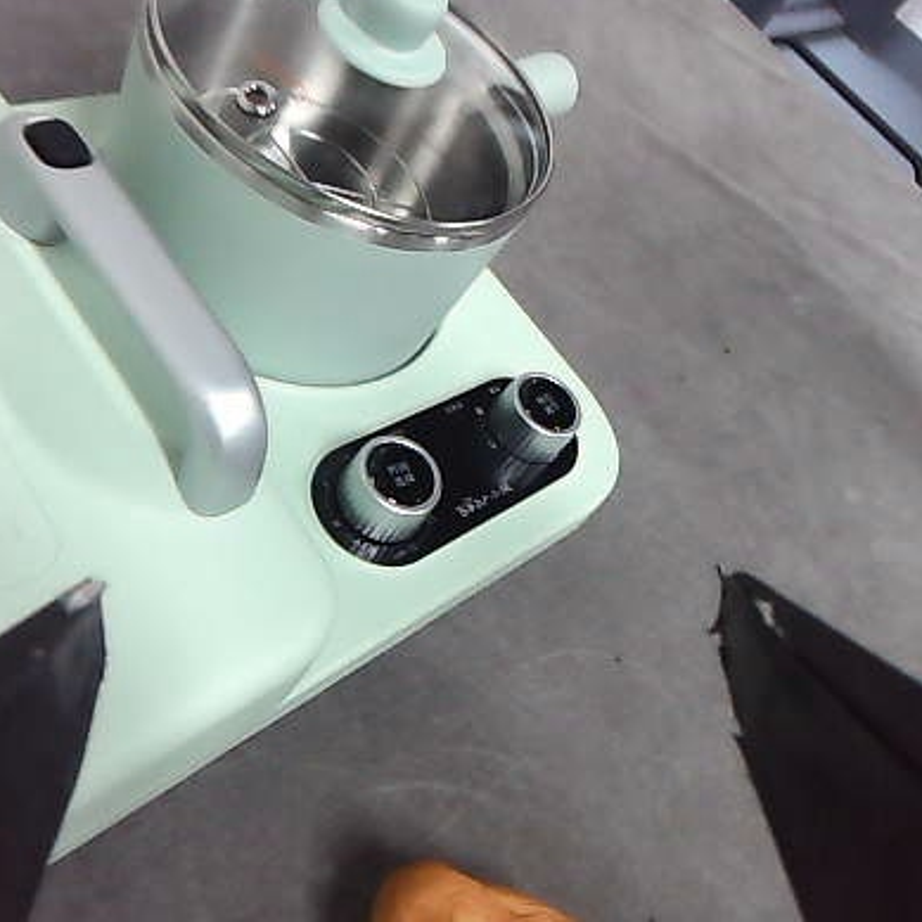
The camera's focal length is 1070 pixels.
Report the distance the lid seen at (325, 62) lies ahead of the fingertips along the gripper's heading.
27.8 centimeters.
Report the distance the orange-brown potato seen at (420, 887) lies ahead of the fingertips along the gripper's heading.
14.9 centimeters.
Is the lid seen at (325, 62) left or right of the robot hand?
Left.
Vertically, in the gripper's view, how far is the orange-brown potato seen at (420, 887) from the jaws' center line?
20.0 centimeters down.
